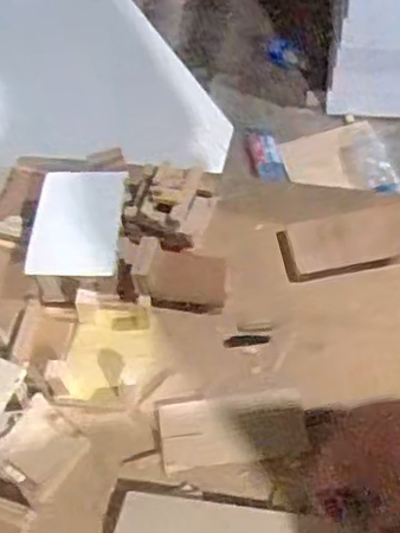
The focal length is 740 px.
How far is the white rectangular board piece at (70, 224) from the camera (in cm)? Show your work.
Endpoints: (76, 171), (76, 277)
Physical size: about 11.4 cm
Size in the image = 277 - 171 = 106 px
Depth = focal length * physical size / size in the image = 740 * 11.4 / 106 = 79.6 cm
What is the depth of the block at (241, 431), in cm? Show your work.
Endpoints: (158, 439), (305, 421)
Physical size: about 13.9 cm
Size in the image = sqrt((305 - 158)^2 + (439 - 421)^2) = 148 px
Depth = focal length * physical size / size in the image = 740 * 13.9 / 148 = 69.5 cm
